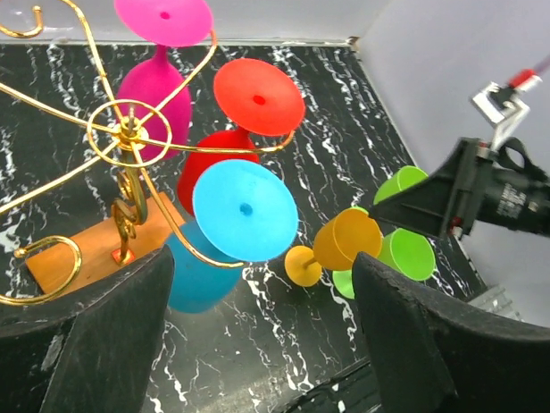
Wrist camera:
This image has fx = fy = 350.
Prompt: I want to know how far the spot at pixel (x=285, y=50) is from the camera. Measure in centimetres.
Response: The camera is 85.1 cm from the spot at pixel (x=285, y=50).

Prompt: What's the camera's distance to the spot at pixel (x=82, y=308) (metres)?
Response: Depth: 0.079 m.

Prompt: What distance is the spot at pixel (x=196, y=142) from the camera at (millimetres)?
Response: Roughly 641 mm from the viewpoint.

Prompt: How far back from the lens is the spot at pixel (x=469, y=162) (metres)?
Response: Somewhere near 0.322 m.

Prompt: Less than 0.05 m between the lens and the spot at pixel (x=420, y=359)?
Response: No.

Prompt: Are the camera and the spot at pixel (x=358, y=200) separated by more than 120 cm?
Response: No.

